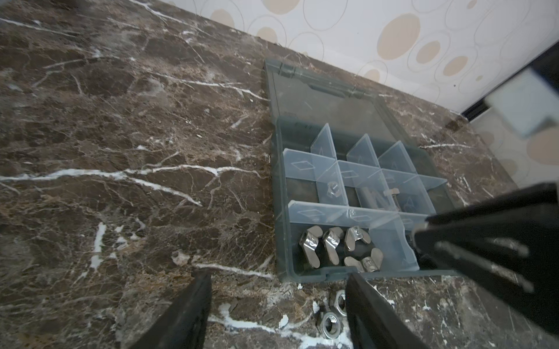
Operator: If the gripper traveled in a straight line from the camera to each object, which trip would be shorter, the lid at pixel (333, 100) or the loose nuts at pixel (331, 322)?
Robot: the loose nuts
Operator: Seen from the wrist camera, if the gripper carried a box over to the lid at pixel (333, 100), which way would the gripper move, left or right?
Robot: right
